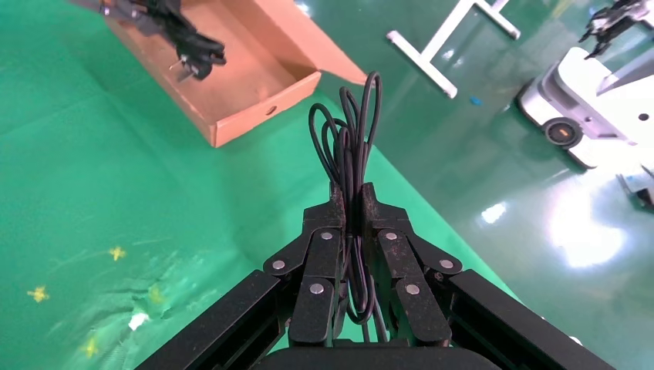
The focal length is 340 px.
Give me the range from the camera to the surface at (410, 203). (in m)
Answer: Approximately 0.496 m.
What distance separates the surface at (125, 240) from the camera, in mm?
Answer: Approximately 341 mm.
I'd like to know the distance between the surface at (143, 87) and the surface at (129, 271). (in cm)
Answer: Approximately 24.0 cm.
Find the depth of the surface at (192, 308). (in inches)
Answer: Approximately 13.2 in.
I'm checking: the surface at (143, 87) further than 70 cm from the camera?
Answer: No.
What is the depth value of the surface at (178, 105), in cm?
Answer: Approximately 43.1 cm.
